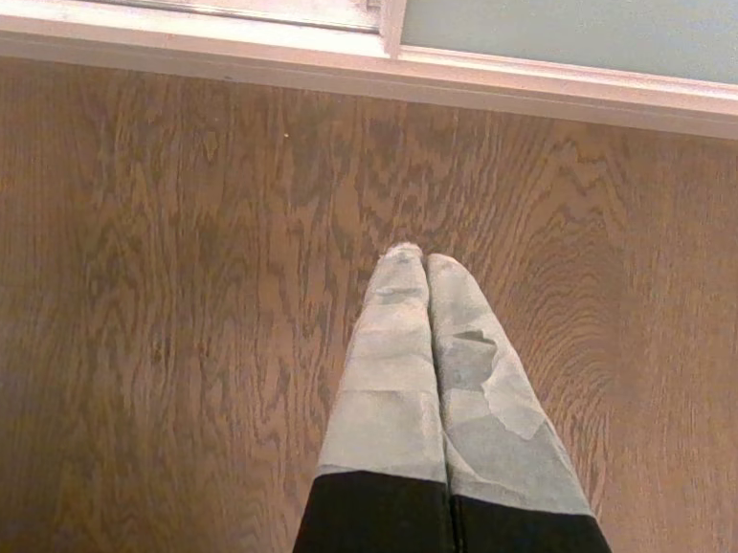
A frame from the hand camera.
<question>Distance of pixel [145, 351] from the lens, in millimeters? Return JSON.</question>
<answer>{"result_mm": 607}</answer>
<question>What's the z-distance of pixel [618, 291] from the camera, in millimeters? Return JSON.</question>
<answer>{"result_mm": 636}</answer>
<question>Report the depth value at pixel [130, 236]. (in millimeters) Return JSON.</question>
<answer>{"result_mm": 615}</answer>
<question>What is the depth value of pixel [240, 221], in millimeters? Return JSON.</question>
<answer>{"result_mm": 621}</answer>
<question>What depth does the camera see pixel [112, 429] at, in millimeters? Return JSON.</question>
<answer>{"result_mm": 600}</answer>
